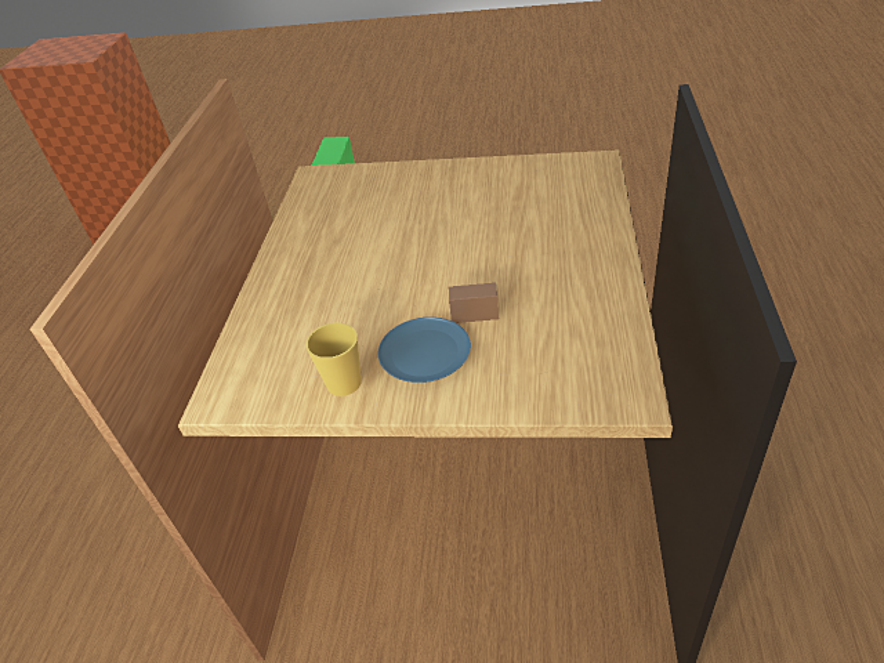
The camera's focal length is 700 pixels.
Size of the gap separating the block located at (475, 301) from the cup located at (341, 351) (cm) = 18.6
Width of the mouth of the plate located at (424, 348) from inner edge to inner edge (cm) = 15.6
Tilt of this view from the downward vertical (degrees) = 48
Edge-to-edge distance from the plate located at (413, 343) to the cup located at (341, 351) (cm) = 3.6
